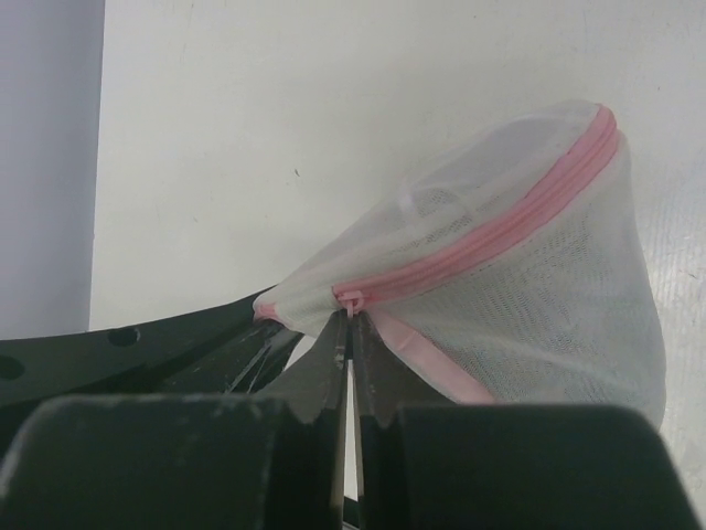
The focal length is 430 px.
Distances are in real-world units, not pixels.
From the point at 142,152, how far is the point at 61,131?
171 millimetres

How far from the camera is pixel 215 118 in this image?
1.379 feet

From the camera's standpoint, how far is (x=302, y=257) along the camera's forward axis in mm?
380

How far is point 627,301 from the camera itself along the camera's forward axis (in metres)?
0.268

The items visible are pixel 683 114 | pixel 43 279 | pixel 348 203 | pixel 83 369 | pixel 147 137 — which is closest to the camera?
pixel 83 369

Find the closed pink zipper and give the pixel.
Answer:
[498,237]

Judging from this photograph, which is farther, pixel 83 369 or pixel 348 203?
pixel 348 203

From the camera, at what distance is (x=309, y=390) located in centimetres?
8.1

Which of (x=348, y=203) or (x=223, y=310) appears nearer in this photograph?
(x=223, y=310)

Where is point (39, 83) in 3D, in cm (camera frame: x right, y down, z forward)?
(-38.3, -22.8, 51.9)

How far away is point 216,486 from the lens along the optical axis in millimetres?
30

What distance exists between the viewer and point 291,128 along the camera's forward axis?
0.379 metres

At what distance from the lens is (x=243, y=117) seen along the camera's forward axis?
40.4 centimetres

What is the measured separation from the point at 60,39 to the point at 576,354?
66.5 centimetres

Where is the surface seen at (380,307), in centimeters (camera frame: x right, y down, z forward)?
(1.0, 1.4, 16.0)

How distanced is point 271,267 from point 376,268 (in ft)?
0.841

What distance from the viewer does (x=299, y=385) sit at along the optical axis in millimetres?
83

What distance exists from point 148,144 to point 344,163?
0.249 metres
